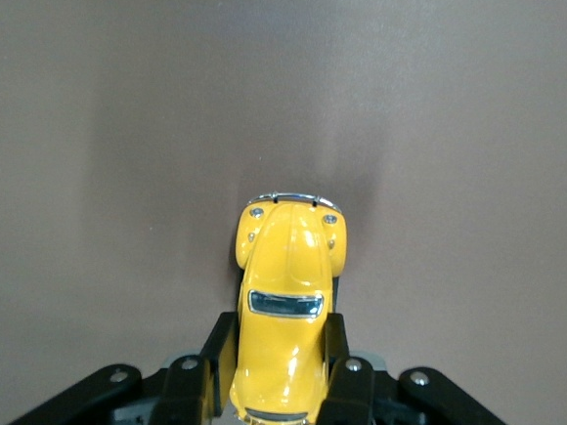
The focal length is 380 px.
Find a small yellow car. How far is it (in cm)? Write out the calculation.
Pixel: (291, 234)
Edges: (238, 310), (326, 313)
Span in pixels = √((326 - 238)² + (313 - 310)²) = 88 px
Real span ≈ 3.3 cm
Depth = focal length × real span / span in pixels = 380 × 3.3 / 88 = 14.2 cm
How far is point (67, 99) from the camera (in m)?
0.171
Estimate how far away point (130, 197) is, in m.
0.175
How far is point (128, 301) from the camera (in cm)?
17.6
